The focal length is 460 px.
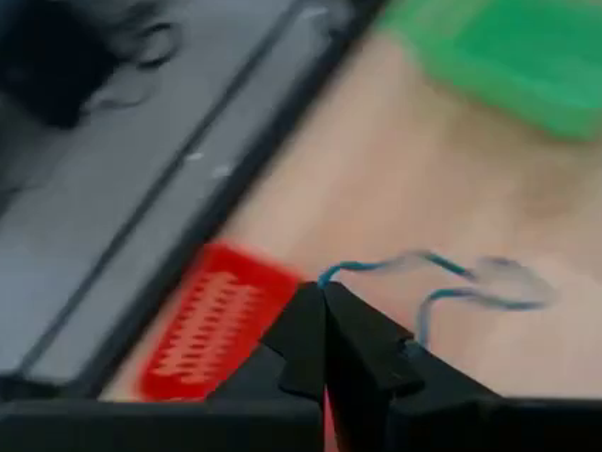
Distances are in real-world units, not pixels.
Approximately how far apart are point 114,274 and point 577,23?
5.326 ft

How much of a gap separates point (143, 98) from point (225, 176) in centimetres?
191.6

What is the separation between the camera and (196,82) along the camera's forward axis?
1966 millimetres

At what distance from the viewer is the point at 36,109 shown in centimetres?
219.7

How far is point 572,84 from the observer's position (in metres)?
0.31

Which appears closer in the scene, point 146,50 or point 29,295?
point 29,295

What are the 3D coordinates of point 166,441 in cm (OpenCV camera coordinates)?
(-1.0, 1.7, 3.5)

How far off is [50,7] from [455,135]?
236.7 centimetres

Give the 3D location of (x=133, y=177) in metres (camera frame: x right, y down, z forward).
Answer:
(-0.689, -0.198, 1.853)

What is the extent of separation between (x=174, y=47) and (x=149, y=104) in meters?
0.34

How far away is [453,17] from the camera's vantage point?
344mm

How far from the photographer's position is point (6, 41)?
79.17 inches

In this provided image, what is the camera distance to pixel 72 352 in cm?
156.6

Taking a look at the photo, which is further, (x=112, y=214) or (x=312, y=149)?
(x=112, y=214)

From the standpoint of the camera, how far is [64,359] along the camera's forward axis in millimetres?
1574

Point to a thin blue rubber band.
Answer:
(442, 272)

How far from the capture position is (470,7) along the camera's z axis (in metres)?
0.35

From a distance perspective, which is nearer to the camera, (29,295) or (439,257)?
(439,257)
